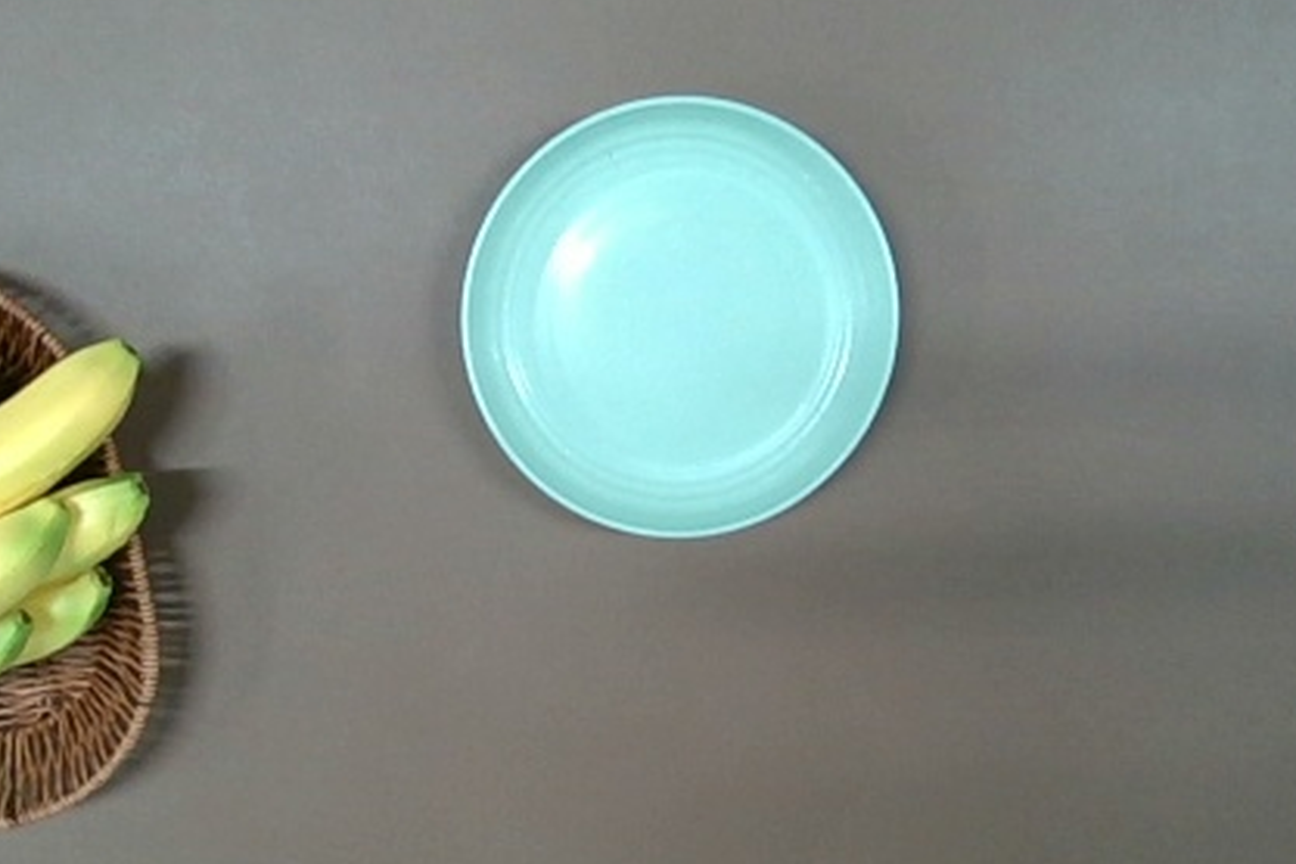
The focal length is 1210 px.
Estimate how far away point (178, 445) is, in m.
0.59
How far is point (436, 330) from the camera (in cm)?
57.4
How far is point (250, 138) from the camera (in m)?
0.56
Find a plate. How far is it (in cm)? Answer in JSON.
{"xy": [682, 296], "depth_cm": 56.2}
